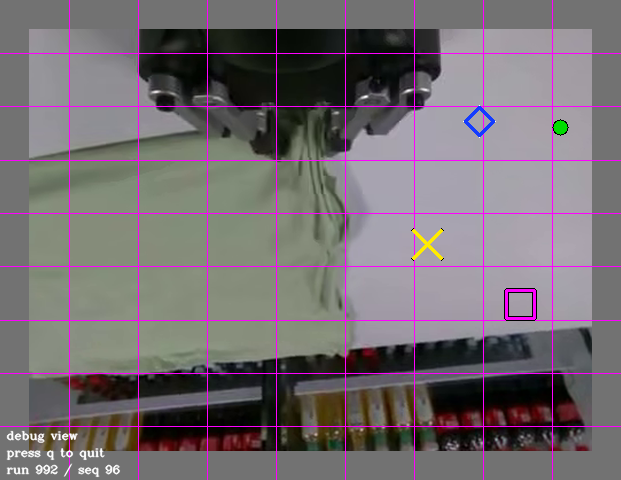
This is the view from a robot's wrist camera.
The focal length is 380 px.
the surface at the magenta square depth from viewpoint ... 44.6 centimetres
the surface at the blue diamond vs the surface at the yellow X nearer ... the surface at the blue diamond
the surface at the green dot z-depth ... 23.4 centimetres
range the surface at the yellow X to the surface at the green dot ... 13.8 centimetres
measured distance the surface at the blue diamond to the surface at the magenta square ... 30.2 centimetres
